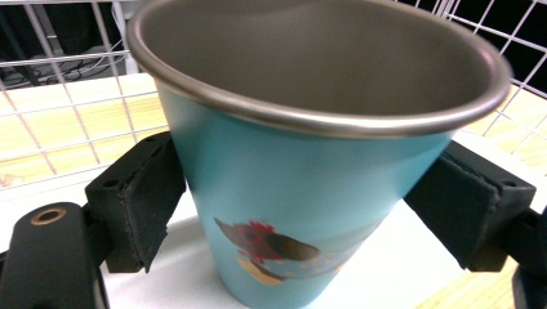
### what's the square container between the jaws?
It's not square, it's a round cup.

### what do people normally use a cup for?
Holding drinks.

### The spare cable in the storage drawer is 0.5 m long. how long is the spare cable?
0.5 m

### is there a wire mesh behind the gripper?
Yes, a white wire grid.

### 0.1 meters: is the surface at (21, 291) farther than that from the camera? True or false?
False

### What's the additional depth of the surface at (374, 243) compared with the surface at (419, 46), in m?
~0.069 meters

